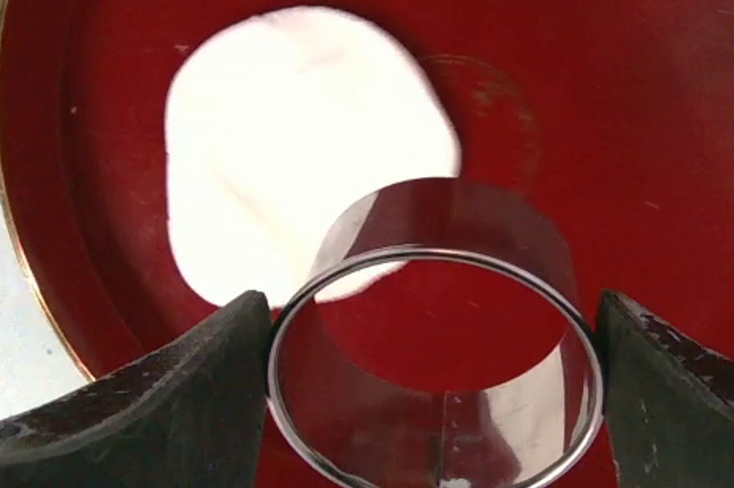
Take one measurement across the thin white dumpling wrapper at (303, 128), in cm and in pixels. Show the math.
Actual span ≈ 11.0 cm
Opposite edges: (169, 229), (406, 51)
Span in the image = √((406 − 169)² + (229 − 51)²) = 296 px
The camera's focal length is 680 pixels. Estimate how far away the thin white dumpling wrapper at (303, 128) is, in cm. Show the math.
Depth = focal length × actual span / span in the image = 680 × 11.0 / 296 = 25.3 cm
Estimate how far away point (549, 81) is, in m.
0.250
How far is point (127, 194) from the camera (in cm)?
25.3
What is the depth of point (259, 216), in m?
0.254
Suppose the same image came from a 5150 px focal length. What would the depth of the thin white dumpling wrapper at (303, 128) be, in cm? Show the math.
Depth = focal length × actual span / span in the image = 5150 × 11.0 / 296 = 191.4 cm
